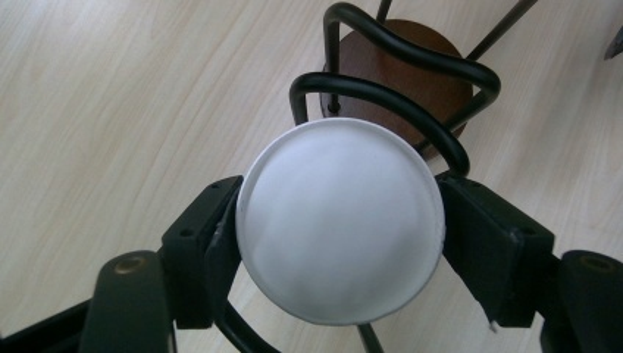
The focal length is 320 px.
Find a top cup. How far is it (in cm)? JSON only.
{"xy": [340, 221], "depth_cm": 8.2}
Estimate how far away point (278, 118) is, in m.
0.233
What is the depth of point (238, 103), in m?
0.236
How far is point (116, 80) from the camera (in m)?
0.241
